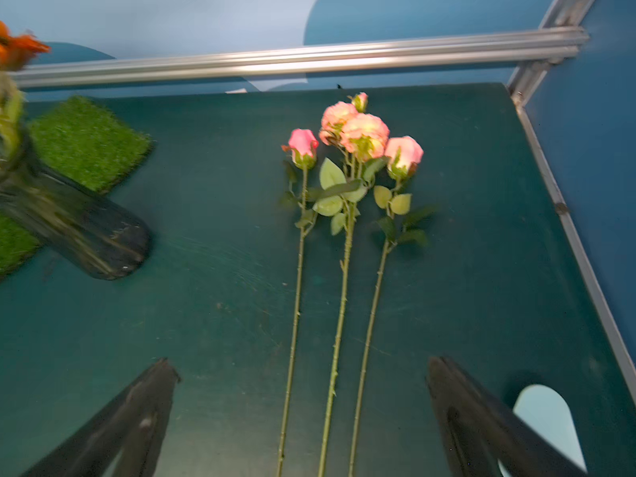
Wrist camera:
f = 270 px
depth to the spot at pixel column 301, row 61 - 49.4 cm.
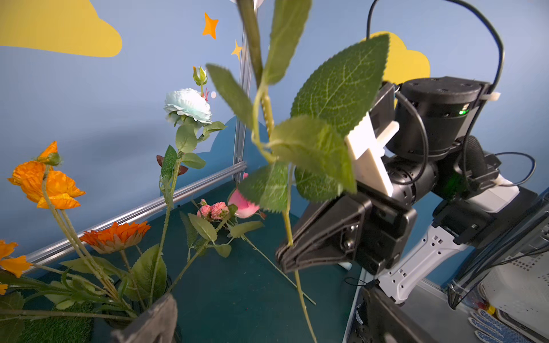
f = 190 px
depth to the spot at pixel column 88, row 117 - 44.9 cm.
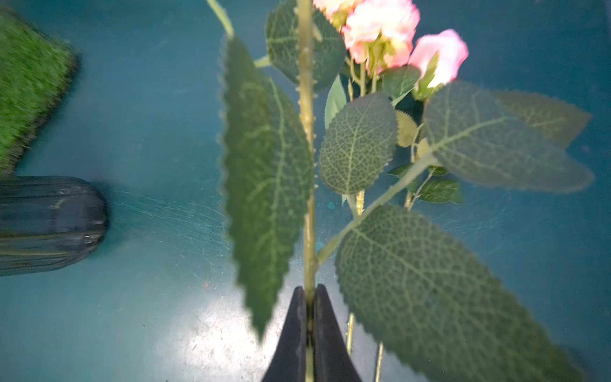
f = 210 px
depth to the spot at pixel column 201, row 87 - 28.7 cm.
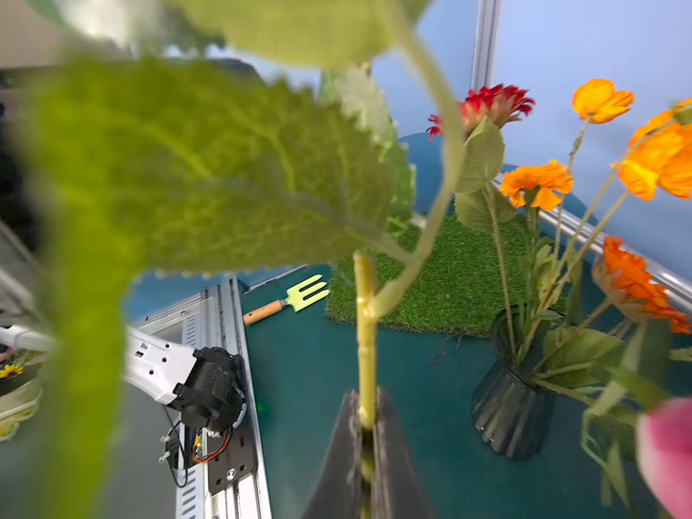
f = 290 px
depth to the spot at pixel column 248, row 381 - 57.9 cm.
